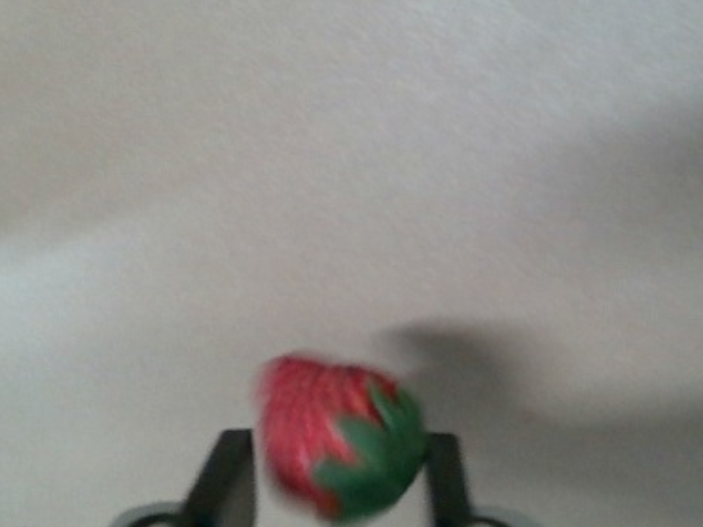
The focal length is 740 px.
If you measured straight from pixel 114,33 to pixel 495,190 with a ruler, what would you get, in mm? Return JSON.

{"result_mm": 120}

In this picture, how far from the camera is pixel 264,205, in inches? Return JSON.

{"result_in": 7.8}

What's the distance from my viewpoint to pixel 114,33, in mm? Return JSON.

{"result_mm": 209}

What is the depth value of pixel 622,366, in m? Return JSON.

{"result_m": 0.162}

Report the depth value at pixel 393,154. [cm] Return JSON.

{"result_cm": 17.6}

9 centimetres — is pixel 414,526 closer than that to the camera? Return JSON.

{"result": false}

